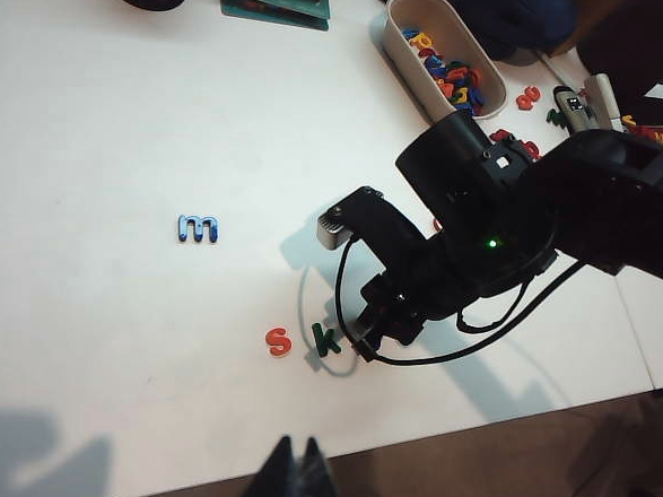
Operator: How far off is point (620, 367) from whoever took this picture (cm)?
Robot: about 60.6 cm
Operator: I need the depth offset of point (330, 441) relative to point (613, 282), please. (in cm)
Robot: about -21.2 cm
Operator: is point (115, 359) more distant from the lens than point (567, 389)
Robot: no
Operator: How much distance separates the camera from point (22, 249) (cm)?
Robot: about 41.6 cm
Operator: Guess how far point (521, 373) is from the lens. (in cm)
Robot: about 54.9 cm
